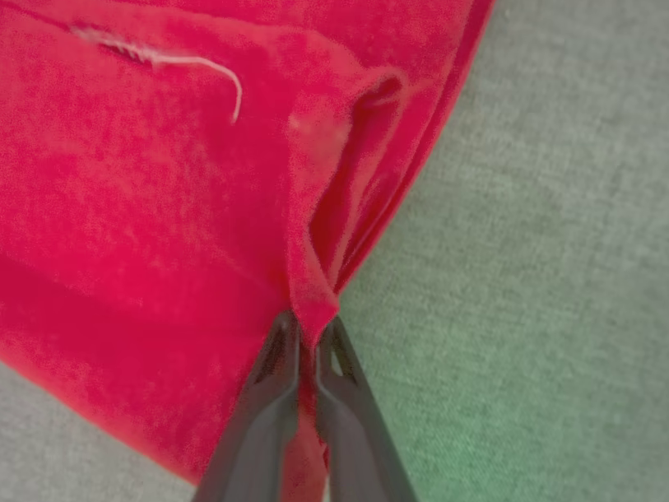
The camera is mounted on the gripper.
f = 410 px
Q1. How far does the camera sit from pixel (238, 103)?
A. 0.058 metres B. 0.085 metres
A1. B

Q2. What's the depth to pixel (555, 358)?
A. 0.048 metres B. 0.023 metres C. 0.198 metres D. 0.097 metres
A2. D

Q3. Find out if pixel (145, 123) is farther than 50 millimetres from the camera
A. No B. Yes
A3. B

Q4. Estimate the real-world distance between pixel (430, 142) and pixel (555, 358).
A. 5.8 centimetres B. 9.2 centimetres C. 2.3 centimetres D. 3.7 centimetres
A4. A

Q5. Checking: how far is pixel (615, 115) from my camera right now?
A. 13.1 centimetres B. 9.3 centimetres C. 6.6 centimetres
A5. B

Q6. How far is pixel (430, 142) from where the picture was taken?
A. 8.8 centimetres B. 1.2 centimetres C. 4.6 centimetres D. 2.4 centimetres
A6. A

